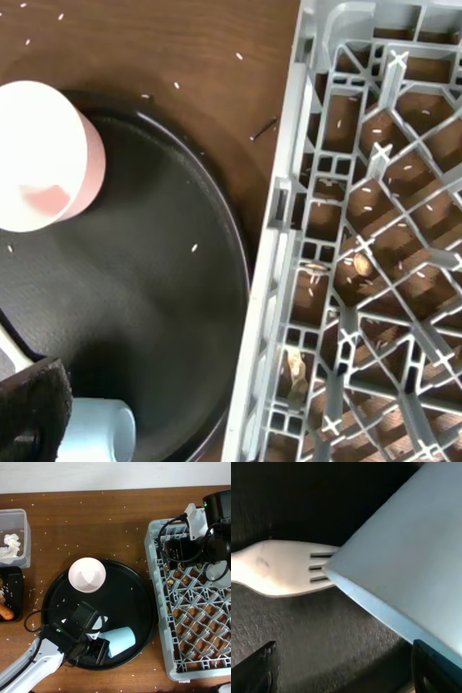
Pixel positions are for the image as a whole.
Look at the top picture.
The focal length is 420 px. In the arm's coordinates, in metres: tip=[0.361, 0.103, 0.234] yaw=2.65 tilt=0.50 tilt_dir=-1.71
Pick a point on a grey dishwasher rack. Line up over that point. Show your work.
Grey dishwasher rack: at (436, 193)
Where the gripper would land: (322, 286)
Gap right in the picture ≈ 0.081 m
Gap up in the picture ≈ 0.069 m
Picture right, in the arm's axes = (cos(yaw), sin(yaw)) = (cos(2.65), sin(2.65)) = (-0.882, 0.472)
Picture up, in the arm's axes = (-sin(yaw), cos(yaw)) = (-0.472, -0.882)
Move = gap right × picture right + gap up × picture up = 0.081 × (-0.882, 0.472) + 0.069 × (-0.472, -0.882) = (-0.104, -0.023) m
New position = tip + move = (0.361, 0.103) + (-0.104, -0.023) = (0.257, 0.080) m
Length of the move = √((-0.104)² + (-0.023)²) = 0.107 m
Lined up already (within 0.02 m)? 0.107 ≥ 0.02, so no
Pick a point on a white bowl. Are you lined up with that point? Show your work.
White bowl: at (25, 153)
Where the gripper would land: (322, 286)
Gap right in the picture ≈ -0.260 m
Gap up in the picture ≈ 0.114 m
Picture right, in the arm's axes = (cos(yaw), sin(yaw)) = (cos(2.65), sin(2.65)) = (-0.882, 0.472)
Picture up, in the arm's axes = (-sin(yaw), cos(yaw)) = (-0.472, -0.882)
Move = gap right × picture right + gap up × picture up = -0.260 × (-0.882, 0.472) + 0.114 × (-0.472, -0.882) = (0.176, -0.223) m
New position = tip + move = (0.361, 0.103) + (0.176, -0.223) = (0.537, -0.120) m
Length of the move = √(0.176² + (-0.223)²) = 0.284 m
Lined up (within 0.02 m)? 0.284 ≥ 0.02, so no
